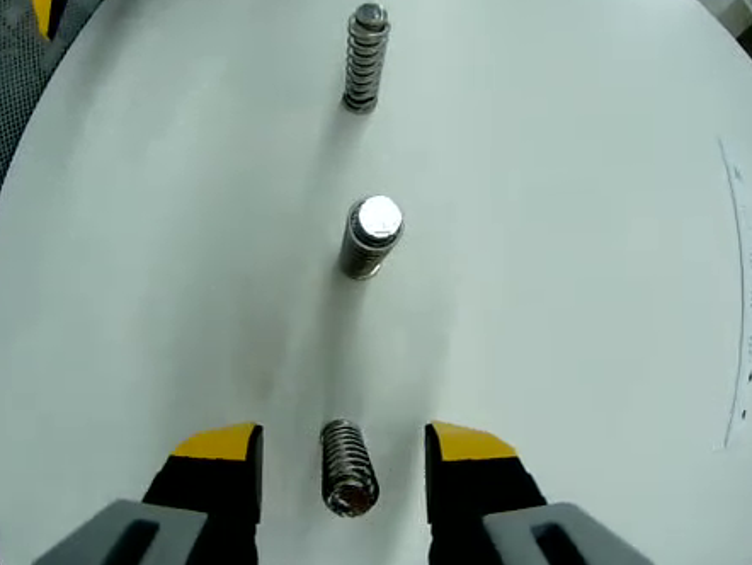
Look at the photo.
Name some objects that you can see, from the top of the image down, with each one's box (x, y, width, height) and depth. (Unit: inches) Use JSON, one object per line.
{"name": "silver metal cylinder", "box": [344, 3, 46, 111], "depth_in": 4.4}
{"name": "silver metal cylinder", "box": [339, 196, 64, 83], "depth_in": 3.7}
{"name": "metal spring", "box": [320, 419, 59, 98], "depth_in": 3.2}

